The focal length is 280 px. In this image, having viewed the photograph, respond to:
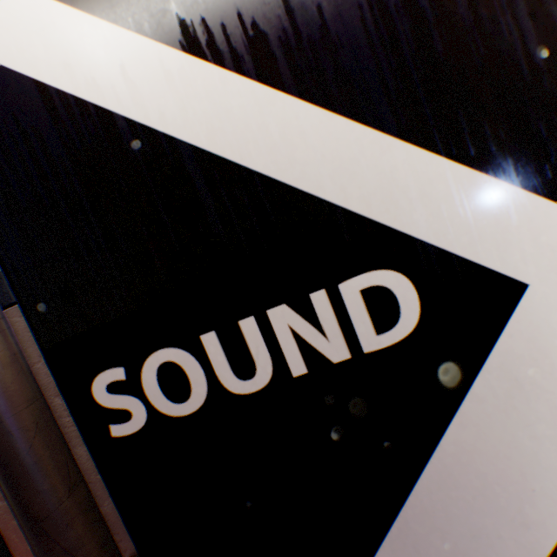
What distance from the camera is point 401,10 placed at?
2.71 ft

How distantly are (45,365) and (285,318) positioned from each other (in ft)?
3.90

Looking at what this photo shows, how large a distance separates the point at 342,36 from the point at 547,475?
159 centimetres

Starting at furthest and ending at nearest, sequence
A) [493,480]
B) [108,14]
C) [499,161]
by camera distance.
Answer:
[493,480] → [108,14] → [499,161]

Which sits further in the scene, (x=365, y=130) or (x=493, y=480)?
(x=493, y=480)

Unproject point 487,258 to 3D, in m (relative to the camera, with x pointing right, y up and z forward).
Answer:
(0.66, 0.06, 0.88)

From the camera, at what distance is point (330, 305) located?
3.11 ft

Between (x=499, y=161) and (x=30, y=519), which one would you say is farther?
(x=30, y=519)

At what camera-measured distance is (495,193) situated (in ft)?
2.82

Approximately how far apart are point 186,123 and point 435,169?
0.81 m

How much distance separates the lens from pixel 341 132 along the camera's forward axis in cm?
88

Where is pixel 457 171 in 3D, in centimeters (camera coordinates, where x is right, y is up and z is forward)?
(55, 33, 86)

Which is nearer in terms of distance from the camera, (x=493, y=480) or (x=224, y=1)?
(x=224, y=1)

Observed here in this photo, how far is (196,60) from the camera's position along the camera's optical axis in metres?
0.90

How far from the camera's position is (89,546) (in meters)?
1.02

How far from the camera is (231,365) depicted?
1.01m

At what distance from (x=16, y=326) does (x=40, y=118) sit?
928 millimetres

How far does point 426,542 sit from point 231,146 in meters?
1.56

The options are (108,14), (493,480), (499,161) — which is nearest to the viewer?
(499,161)

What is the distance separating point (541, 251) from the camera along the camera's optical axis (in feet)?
2.84

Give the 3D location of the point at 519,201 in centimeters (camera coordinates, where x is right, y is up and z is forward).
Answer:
(74, 24, 86)

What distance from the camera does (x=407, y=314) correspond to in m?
0.93

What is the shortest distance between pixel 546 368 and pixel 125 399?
147cm
